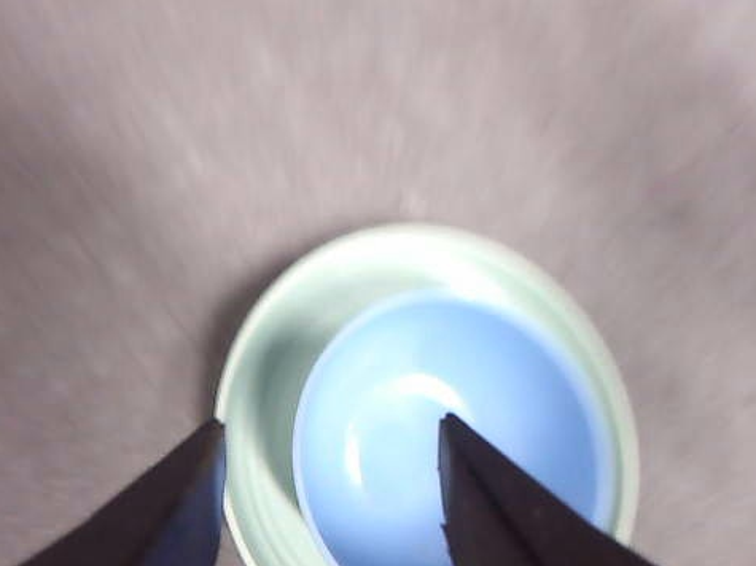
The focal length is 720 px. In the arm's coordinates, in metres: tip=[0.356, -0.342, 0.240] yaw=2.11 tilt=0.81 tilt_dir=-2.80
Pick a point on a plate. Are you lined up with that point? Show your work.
Plate: at (268, 377)
Going straight down, the gripper lands at: (244, 533)
Gap right in the picture ≈ 0.008 m
Gap up in the picture ≈ 0.068 m
Picture right, in the arm's axes = (cos(yaw), sin(yaw)) = (cos(2.11), sin(2.11)) = (-0.513, 0.858)
Picture up, in the arm's axes = (-sin(yaw), cos(yaw)) = (-0.858, -0.513)
Move = gap right · picture right + gap up · picture up = 0.008 · (-0.513, 0.858) + 0.068 · (-0.858, -0.513) = (-0.062, -0.028) m
Target = tip + move = (0.356, -0.342) + (-0.062, -0.028) = (0.294, -0.370) m
Length of the move = √((-0.062)² + (-0.028)²) = 0.068 m
Lined up (within 0.02 m)? 0.068 ≥ 0.02, so no
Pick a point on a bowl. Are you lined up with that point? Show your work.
Bowl: at (371, 463)
Going straight down, the gripper lands at: (244, 533)
Gap right in the picture ≈ 0.059 m
Gap up in the picture ≈ 0.032 m
Picture right, in the arm's axes = (cos(yaw), sin(yaw)) = (cos(2.11), sin(2.11)) = (-0.513, 0.858)
Picture up, in the arm's axes = (-sin(yaw), cos(yaw)) = (-0.858, -0.513)
Move = gap right · picture right + gap up · picture up = 0.059 · (-0.513, 0.858) + 0.032 · (-0.858, -0.513) = (-0.058, 0.034) m
Target = tip + move = (0.356, -0.342) + (-0.058, 0.034) = (0.298, -0.308) m
Length of the move = √((-0.058)² + 0.034²) = 0.067 m
Lined up (within 0.02 m)? 0.067 ≥ 0.02, so no
